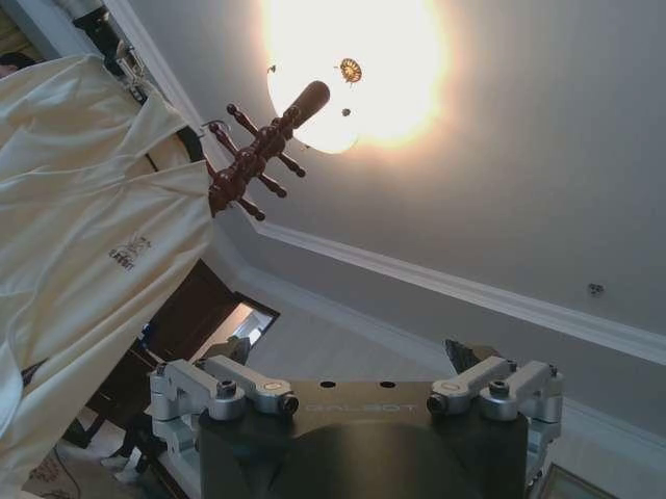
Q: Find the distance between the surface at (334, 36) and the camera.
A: About 6.9 feet
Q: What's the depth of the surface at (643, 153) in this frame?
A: About 5.4 feet
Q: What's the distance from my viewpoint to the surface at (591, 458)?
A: About 9.3 feet
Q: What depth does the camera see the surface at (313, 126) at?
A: About 6.7 feet
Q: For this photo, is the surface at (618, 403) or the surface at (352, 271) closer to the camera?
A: The surface at (618, 403)
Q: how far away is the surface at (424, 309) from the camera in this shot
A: About 11.1 feet
